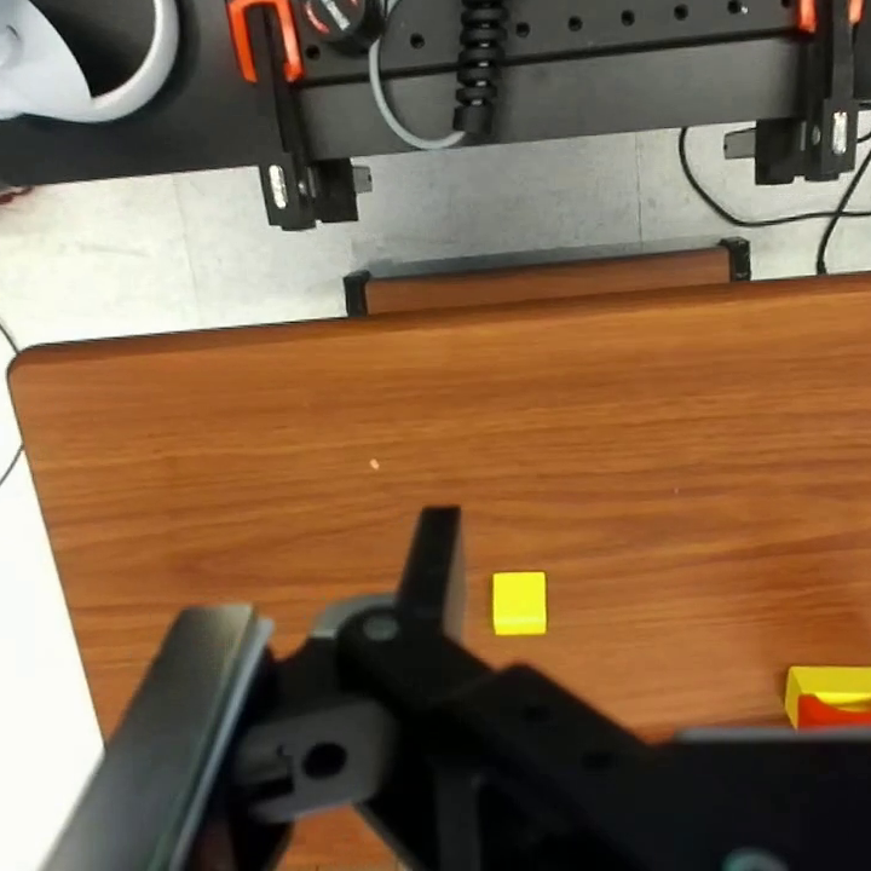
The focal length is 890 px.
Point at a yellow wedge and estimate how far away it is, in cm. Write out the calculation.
Location: (518, 601)
Opposite edges: (519, 571), (519, 635)
Apparent size = 635 − 571 = 64 px
Actual size ≈ 3.8 cm
Distance from the camera = focal length × actual size ÷ apparent size = 890 × 3.8 ÷ 64 = 52.8 cm
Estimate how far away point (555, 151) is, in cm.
115.4
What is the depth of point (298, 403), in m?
0.493
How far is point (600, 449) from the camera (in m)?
0.501
